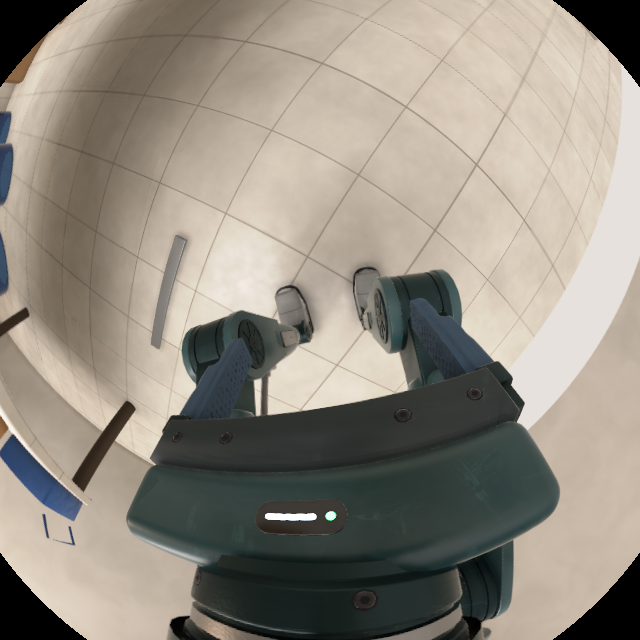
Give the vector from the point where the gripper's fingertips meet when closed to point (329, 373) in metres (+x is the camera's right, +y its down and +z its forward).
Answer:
(0.033, 0.202, 0.771)

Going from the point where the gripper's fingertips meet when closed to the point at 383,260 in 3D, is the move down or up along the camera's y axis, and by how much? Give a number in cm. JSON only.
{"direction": "up", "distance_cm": 19.8}

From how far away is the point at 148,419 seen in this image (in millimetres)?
1155

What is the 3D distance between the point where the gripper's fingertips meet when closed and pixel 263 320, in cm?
26.8

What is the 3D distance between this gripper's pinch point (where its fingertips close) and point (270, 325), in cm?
28.9

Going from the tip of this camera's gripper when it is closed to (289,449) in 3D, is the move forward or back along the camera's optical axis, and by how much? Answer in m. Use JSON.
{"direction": "back", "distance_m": 0.099}

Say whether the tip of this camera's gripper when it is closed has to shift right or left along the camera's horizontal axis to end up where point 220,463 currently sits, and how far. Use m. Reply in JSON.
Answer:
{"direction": "left", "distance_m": 0.031}

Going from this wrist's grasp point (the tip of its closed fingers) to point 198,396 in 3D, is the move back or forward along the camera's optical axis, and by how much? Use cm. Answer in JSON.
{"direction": "back", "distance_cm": 4.9}

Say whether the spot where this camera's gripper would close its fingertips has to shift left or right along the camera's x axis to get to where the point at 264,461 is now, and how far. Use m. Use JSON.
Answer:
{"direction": "left", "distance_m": 0.018}

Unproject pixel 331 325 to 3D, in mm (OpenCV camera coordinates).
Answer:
(40, 19, 830)

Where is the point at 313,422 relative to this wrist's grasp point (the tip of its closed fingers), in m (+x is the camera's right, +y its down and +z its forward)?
(-0.006, 0.019, -0.092)

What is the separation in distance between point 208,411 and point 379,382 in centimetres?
92.0

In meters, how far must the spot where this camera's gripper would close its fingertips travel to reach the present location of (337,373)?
0.799

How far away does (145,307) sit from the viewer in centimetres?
81.1

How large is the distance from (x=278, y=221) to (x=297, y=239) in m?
0.082

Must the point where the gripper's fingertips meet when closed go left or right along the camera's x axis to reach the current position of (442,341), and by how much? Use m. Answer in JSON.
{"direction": "right", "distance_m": 0.051}

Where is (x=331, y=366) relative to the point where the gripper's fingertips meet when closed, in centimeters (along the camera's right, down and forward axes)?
(4.0, 17.1, 75.6)

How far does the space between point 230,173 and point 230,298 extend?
0.423 metres

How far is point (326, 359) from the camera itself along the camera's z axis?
0.894 meters

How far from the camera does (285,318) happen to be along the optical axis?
0.739 meters
